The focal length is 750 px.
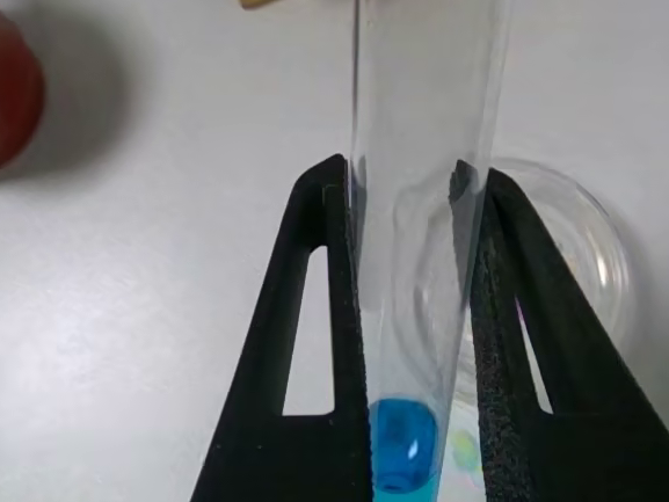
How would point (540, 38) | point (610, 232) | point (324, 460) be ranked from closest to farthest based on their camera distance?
point (324, 460) < point (610, 232) < point (540, 38)

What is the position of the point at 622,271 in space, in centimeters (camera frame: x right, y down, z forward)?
(11.6, 0.8, 29.9)

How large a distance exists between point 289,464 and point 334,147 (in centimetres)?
25.1

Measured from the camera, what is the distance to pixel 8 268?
323mm

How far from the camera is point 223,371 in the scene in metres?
0.310

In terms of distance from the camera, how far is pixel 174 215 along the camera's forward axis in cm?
32.1

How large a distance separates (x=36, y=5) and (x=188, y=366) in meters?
0.180

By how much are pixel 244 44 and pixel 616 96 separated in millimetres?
164

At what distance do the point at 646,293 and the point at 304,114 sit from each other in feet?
0.527

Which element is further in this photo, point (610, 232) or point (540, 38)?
point (540, 38)

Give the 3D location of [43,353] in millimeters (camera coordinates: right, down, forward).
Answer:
(-121, 42, 317)

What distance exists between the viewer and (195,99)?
32.8cm

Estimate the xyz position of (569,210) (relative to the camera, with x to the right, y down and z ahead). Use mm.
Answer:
(96, -17, 303)

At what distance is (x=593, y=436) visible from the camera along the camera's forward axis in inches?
3.10

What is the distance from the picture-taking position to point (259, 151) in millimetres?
322

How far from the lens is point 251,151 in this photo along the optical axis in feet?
1.058

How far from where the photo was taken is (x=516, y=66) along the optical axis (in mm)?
319

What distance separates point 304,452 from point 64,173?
278 mm

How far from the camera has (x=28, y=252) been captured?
1.061 feet

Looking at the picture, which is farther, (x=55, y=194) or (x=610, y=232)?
(x=55, y=194)

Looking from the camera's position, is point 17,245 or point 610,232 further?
point 17,245

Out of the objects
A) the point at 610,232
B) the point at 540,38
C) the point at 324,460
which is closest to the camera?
the point at 324,460

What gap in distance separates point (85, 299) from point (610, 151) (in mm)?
230
